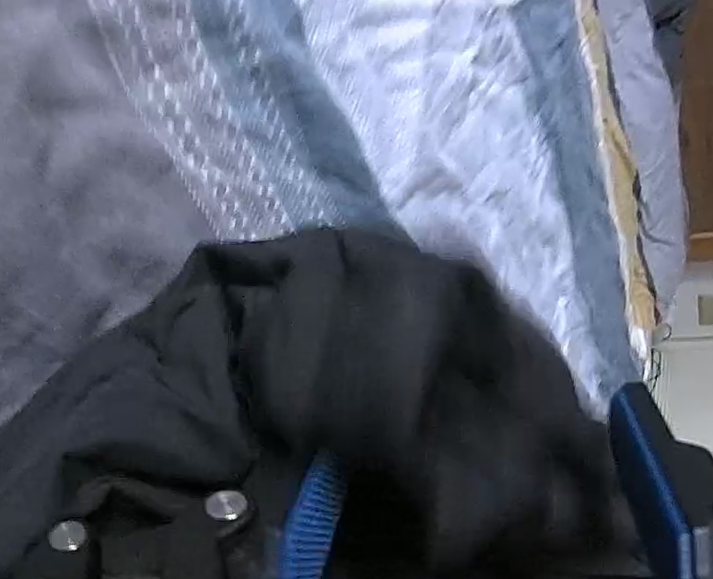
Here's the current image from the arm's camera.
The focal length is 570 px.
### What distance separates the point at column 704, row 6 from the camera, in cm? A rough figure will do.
About 115cm.

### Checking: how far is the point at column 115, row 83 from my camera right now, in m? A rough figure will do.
That's 0.18m.

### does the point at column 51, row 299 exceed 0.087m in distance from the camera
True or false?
true

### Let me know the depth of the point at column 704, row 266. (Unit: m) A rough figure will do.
Its depth is about 1.77m.

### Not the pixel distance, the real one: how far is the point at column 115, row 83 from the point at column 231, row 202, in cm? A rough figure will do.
I get 7cm.

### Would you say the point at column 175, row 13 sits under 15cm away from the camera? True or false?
false

